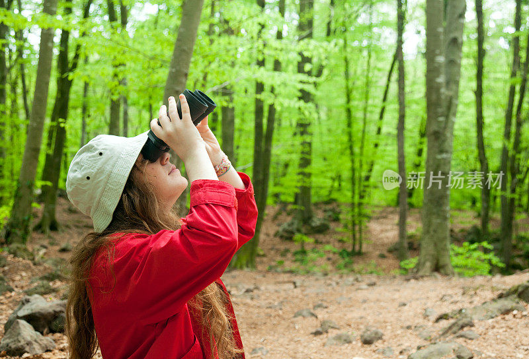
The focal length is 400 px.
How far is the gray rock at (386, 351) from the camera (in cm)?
368.3
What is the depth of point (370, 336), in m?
4.05
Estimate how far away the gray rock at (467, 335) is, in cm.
350.4
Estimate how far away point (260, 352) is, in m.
3.96
